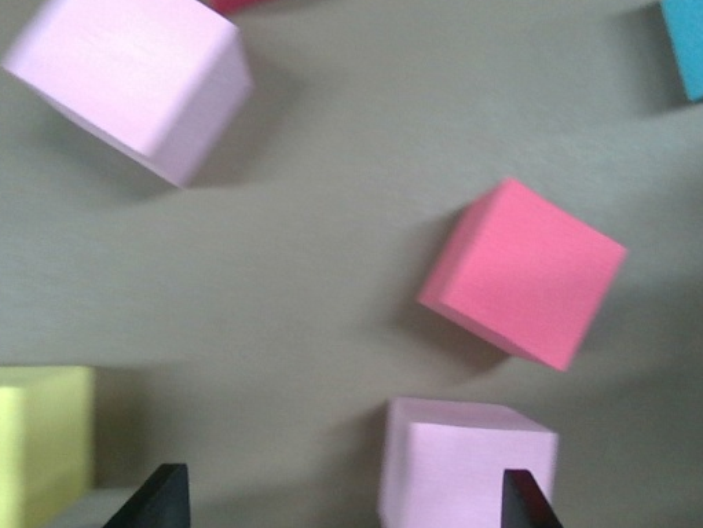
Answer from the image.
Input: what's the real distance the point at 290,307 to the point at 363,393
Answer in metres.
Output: 0.058 metres
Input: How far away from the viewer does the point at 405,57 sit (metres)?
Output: 0.283 metres
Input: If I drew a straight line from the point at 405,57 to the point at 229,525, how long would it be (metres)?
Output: 0.255 metres
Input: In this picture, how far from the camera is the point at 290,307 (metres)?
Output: 0.270 metres
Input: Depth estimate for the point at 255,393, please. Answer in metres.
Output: 0.266 metres
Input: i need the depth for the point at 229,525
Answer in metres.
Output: 0.261 metres
